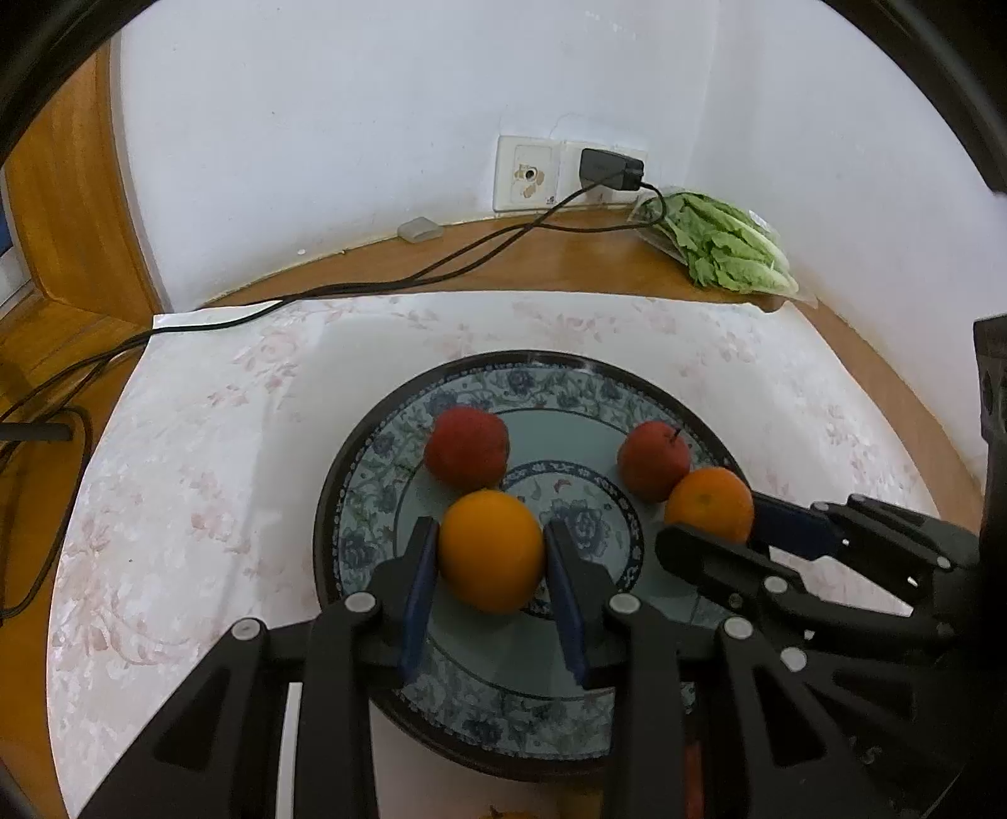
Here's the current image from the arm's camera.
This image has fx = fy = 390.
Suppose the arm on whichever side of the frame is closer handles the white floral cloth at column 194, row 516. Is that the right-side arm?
No

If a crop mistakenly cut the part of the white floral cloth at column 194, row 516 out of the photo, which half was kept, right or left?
Right

